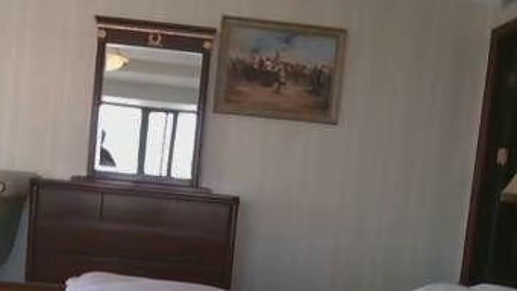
The framed painting has a width of 0.8 m.
The framed painting is at a depth of 3.8 m.
